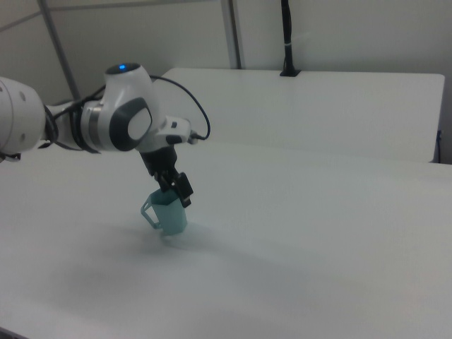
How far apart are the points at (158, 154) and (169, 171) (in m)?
0.052
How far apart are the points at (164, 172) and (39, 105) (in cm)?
38.9
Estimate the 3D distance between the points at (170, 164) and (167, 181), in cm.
4.4
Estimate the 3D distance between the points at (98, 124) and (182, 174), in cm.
23.1
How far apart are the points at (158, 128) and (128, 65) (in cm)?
13.5
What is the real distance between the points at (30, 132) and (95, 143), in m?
0.201
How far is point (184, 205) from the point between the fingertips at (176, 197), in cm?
5.0
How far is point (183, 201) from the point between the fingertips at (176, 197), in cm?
5.4
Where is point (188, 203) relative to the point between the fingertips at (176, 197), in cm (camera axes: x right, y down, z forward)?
3.1, 1.2, -4.4
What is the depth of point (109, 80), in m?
0.791
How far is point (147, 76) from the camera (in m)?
0.826
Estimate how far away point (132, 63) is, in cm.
82.0
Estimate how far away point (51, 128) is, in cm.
76.2
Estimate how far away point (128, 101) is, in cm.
78.4
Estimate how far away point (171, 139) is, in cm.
87.7
